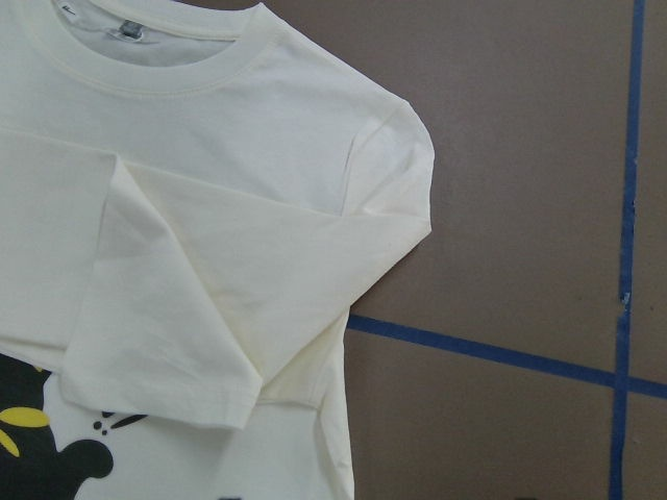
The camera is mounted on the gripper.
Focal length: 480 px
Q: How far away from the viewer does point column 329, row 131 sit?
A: approx. 35.4 cm
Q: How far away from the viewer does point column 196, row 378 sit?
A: approx. 29.2 cm
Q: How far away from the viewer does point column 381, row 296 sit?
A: approx. 32.7 cm
